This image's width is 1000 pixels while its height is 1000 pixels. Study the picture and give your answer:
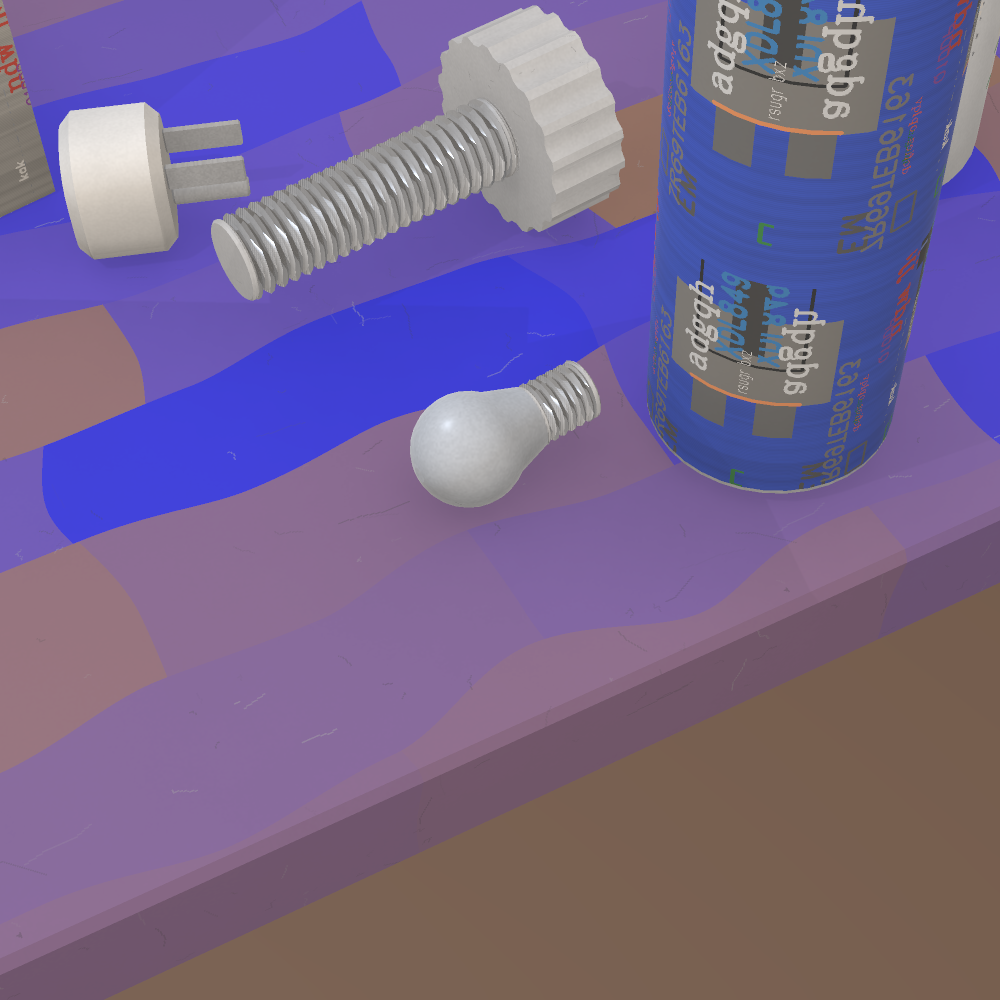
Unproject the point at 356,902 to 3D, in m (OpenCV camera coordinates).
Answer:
(-0.078, 0.219, 1.025)

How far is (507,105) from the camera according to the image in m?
0.421

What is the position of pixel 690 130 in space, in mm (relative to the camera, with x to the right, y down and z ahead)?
(34, -65, 332)

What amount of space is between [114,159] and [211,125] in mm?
27

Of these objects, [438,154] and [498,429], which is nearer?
[498,429]

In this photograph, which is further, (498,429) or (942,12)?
(498,429)

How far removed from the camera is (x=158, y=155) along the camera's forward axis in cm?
42.4

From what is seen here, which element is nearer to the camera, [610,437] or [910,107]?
[910,107]

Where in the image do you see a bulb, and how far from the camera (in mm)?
[497,434], 381 mm

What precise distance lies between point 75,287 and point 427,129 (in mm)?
91

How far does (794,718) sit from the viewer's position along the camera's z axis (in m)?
1.091

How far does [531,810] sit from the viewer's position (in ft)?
3.470

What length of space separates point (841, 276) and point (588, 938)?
2.363ft

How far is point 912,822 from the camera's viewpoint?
104.7cm

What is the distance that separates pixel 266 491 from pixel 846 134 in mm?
150

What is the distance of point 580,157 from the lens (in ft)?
1.376

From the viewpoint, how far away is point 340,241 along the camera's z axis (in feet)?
1.364

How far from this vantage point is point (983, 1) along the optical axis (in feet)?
1.331
